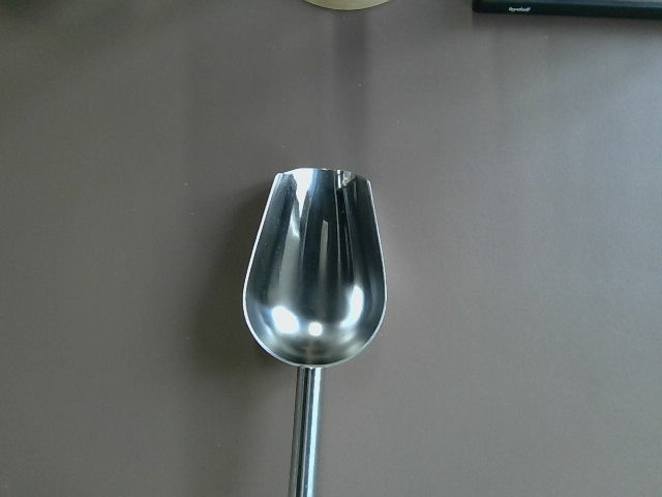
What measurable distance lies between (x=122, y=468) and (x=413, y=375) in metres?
0.23

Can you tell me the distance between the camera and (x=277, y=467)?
0.36 metres

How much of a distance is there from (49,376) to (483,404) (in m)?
0.33

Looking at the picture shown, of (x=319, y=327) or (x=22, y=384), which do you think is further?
(x=22, y=384)

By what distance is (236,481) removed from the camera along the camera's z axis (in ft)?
1.18

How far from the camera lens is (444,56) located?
0.37 m

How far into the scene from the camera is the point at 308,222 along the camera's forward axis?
0.35m

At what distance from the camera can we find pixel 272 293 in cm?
33.9

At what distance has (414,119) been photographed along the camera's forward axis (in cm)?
36.7

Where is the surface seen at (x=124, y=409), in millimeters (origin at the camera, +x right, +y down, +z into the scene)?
(-158, 124, 365)

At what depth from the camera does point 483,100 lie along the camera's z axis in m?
0.36

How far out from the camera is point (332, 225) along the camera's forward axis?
0.35 m

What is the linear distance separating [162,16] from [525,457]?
0.44 m

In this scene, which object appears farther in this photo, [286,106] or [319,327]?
[286,106]

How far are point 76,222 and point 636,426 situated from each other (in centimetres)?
45.0

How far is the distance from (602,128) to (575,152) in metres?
0.03

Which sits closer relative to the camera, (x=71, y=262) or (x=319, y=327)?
(x=319, y=327)

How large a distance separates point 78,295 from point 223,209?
0.430ft

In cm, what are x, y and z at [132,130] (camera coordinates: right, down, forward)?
(-15.6, -9.1, 37.4)

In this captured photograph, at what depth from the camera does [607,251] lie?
0.36m

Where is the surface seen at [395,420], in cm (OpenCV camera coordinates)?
(4.7, 13.0, 35.7)
